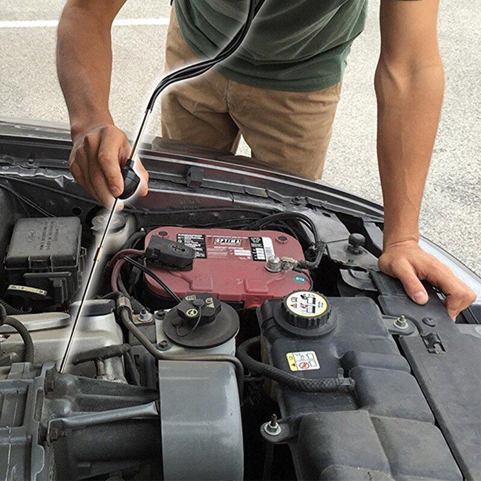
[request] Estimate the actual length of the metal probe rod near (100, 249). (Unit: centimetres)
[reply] 37.6
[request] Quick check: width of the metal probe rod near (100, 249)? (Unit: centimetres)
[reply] 0.5
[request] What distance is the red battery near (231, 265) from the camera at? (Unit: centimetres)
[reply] 140.5
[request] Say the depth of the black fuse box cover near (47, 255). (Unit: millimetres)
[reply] 1356
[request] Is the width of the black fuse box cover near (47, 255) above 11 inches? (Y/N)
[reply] N
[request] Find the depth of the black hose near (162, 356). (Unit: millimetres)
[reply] 1166
